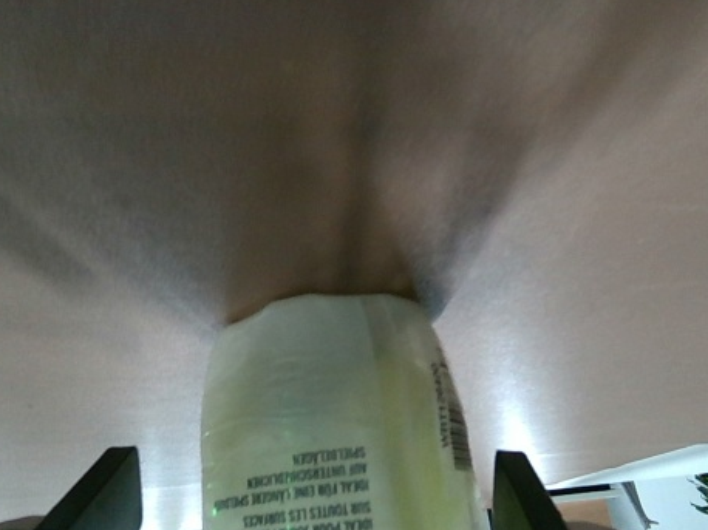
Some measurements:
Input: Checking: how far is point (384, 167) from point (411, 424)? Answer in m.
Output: 0.066 m
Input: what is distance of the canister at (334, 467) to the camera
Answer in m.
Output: 0.134 m
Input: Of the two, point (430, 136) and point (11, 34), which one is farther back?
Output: point (430, 136)
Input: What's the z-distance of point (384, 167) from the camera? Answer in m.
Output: 0.109 m
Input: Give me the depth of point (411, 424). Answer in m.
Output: 0.143 m
